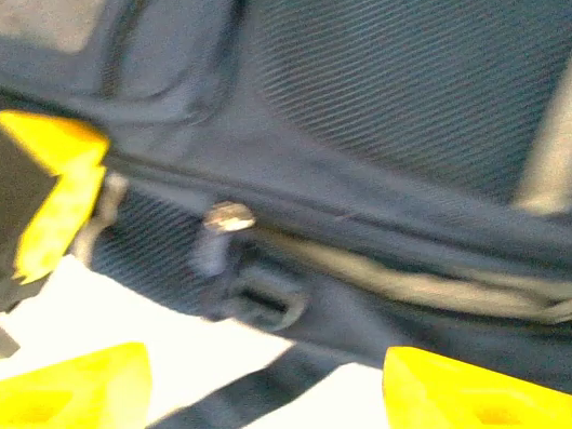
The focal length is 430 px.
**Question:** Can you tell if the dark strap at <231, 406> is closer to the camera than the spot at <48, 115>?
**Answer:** No

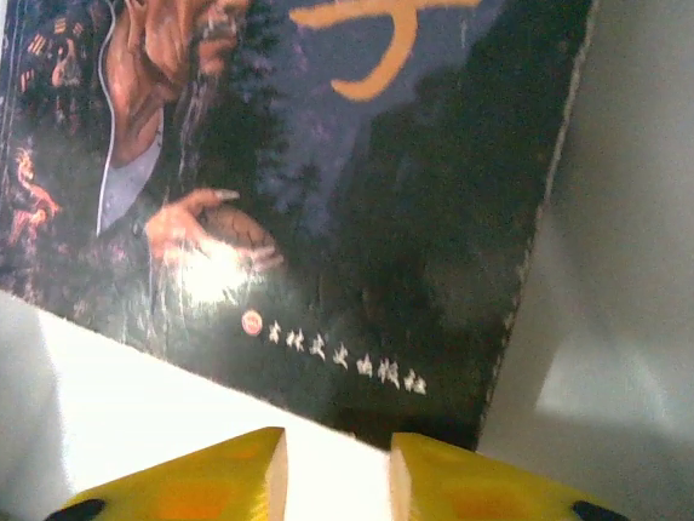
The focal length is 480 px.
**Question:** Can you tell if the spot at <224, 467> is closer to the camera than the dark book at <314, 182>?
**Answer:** Yes

